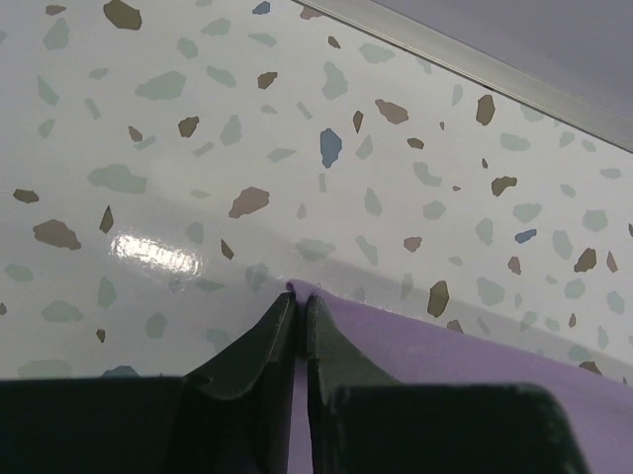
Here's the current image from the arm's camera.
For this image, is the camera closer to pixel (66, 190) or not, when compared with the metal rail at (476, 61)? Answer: yes
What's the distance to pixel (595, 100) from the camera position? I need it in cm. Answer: roughly 25.1 cm
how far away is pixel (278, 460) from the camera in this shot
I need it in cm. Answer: roughly 7.1 cm
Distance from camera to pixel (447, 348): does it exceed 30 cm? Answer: no
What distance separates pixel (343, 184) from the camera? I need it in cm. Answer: roughly 21.0 cm
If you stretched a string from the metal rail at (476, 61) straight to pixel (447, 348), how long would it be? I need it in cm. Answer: roughly 17.5 cm
